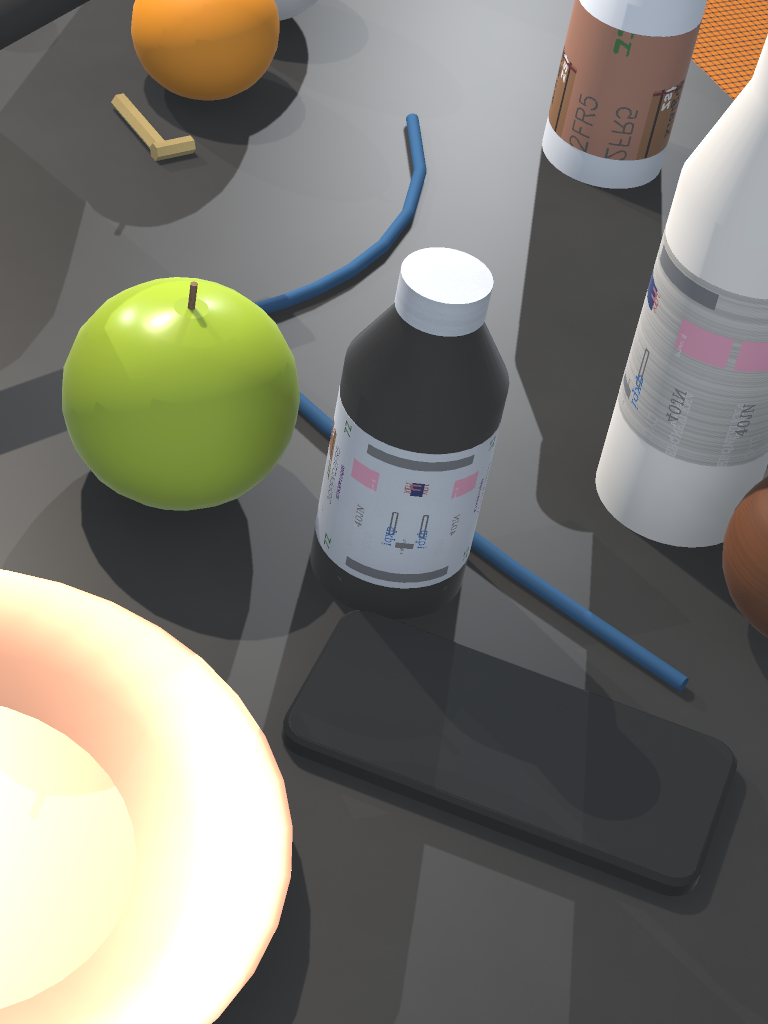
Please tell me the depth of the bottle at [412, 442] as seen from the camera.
About 749 millimetres
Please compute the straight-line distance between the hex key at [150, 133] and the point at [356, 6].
About 167 millimetres
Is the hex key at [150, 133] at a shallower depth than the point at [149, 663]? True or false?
False
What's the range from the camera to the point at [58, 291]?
About 910 millimetres
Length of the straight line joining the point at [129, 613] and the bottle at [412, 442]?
About 109 millimetres
